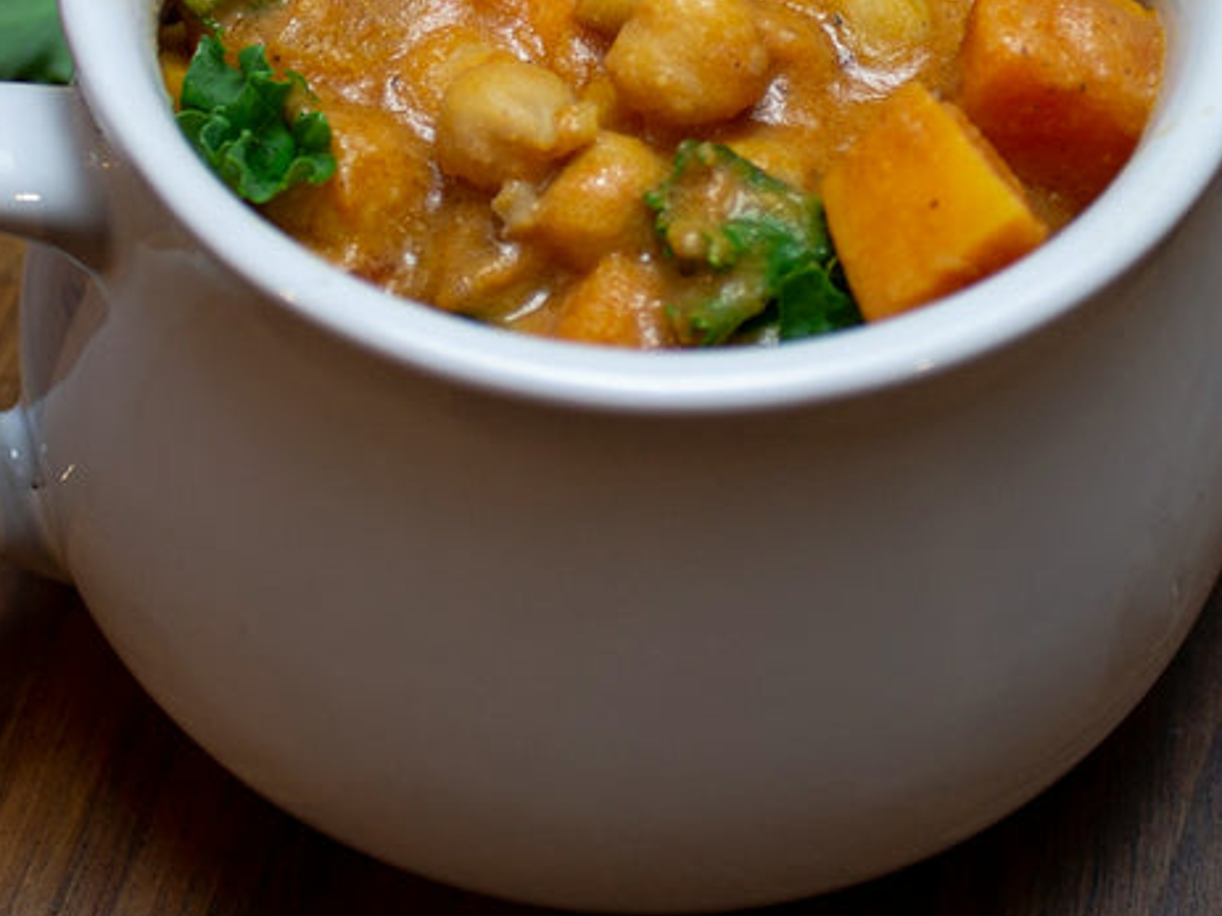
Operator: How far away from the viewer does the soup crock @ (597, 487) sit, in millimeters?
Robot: Around 316 millimeters.
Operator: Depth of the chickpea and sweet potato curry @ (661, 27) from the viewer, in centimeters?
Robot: 34.4 centimeters, roughly.
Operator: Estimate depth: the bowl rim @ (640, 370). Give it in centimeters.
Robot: 30.9 centimeters.
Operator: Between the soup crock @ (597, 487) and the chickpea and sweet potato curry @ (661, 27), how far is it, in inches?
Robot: 1.8 inches
